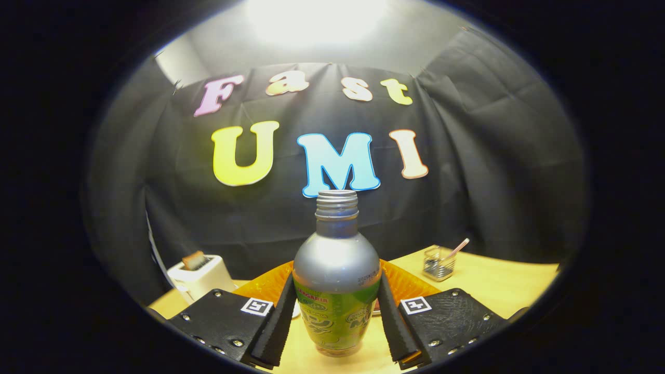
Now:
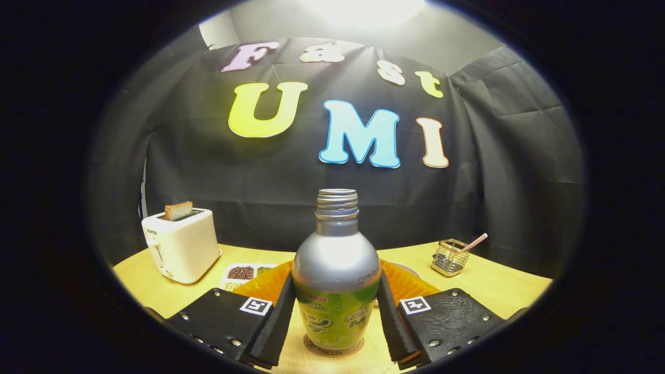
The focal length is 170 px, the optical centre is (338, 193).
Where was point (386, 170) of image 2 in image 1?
[367, 192]
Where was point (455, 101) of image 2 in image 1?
[425, 102]
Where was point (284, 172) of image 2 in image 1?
[275, 212]
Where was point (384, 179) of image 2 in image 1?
[367, 200]
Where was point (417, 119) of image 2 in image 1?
[390, 134]
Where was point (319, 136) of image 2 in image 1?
[299, 174]
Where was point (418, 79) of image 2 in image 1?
[385, 89]
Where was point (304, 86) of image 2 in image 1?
[276, 124]
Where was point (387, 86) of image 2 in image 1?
[355, 105]
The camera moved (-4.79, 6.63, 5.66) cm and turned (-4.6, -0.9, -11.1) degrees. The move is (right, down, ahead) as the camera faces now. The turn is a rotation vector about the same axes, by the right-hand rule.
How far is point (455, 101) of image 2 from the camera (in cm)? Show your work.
Same point in image 1: (425, 102)
Lens distortion: too large to triangulate
Estimated depth ≈ 72.5 cm
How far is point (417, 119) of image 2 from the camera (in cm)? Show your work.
Same point in image 1: (390, 134)
Lens distortion: too large to triangulate
Estimated depth ≈ 65.7 cm
